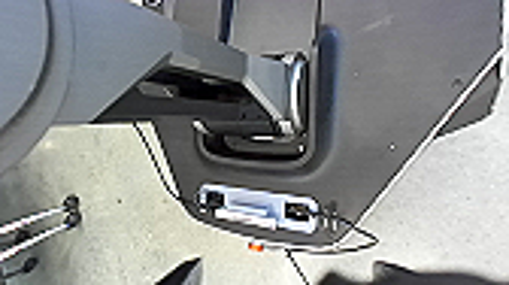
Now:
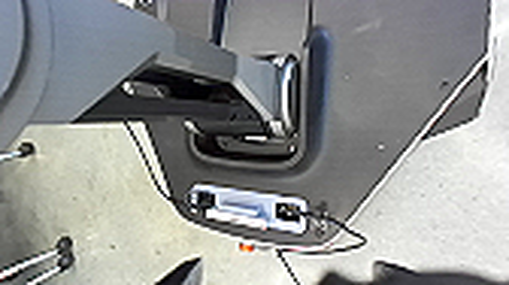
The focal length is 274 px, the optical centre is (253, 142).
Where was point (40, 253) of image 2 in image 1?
[47, 209]
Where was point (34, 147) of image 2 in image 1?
hidden
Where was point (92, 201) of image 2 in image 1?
[98, 160]
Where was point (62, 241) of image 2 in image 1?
[68, 199]
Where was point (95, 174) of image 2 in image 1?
[101, 133]
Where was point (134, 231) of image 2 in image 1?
[139, 190]
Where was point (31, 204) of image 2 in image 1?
[39, 164]
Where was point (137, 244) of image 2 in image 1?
[142, 202]
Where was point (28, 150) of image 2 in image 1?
hidden
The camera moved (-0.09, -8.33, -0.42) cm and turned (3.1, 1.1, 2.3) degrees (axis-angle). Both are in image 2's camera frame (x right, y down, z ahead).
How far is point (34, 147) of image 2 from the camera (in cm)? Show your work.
Same point in image 1: hidden, so can't triangulate
Depth: about 134.2 cm
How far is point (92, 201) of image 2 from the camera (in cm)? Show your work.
Same point in image 1: (98, 160)
Lens distortion: small
Without the rotation = (98, 160) rotated by (-3.1, -1.1, -2.3) degrees = (91, 182)
Parallax in y = 182 - 201 = -19 px
Pixels from centre = 182 - 142 = 40 px
Depth = (focal length * move down - pixels from centre * move ahead) / parallax = (274 * (-8.33) - 40 * (-0.42)) / (-19) = (-2282.42 - (-16.8)) / (-19) = -2265.62 / (-19) = 119.2 cm
